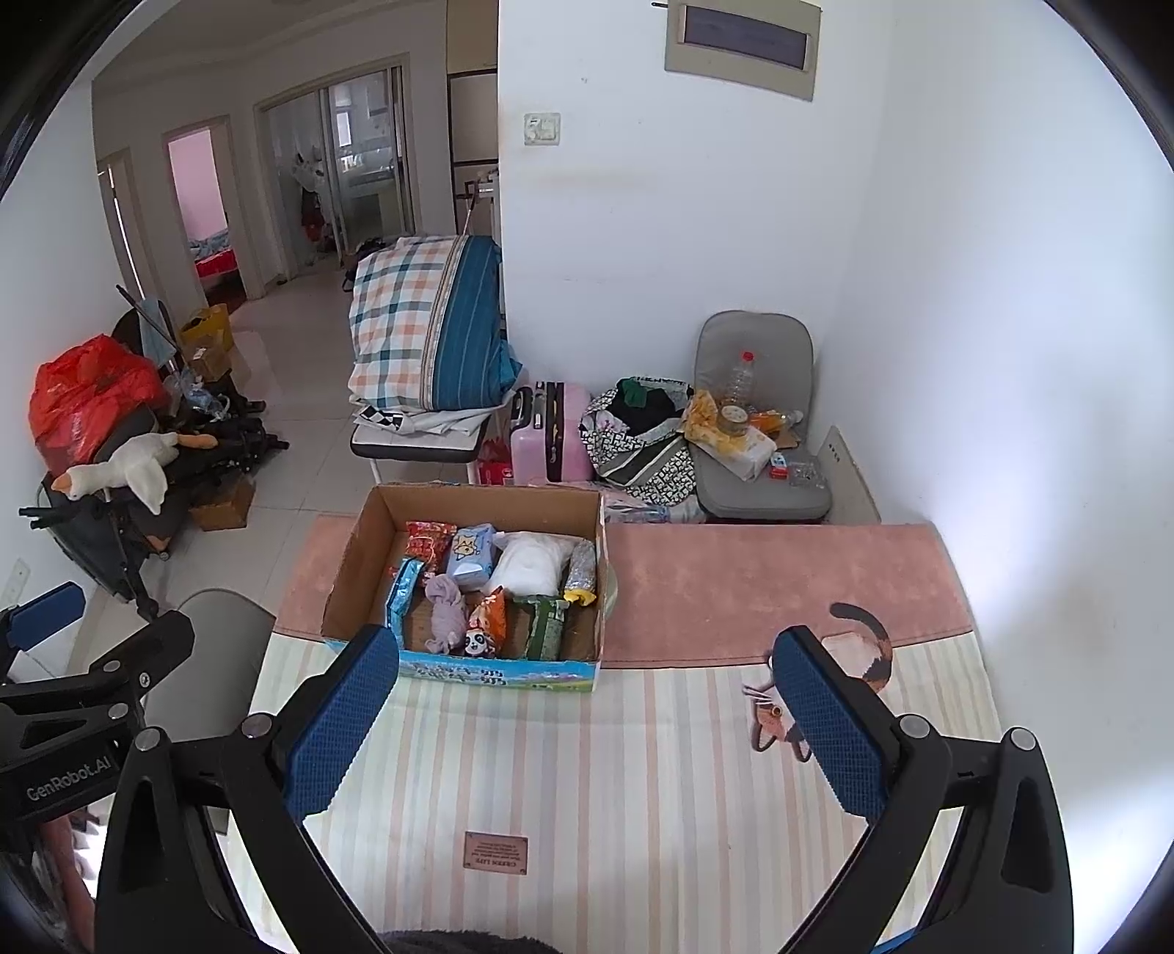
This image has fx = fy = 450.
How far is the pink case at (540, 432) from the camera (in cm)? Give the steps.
Physical size ≈ 18.2 cm
Opposite edges: (511, 434), (578, 431)
Apparent size = sqrt((578 - 511)^2 + (434 - 431)^2) = 67 px
Depth = focal length * physical size / apparent size = 450 * 18.2 / 67 = 122.2 cm
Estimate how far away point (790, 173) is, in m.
0.840
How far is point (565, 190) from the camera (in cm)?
94.6
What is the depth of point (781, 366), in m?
1.213
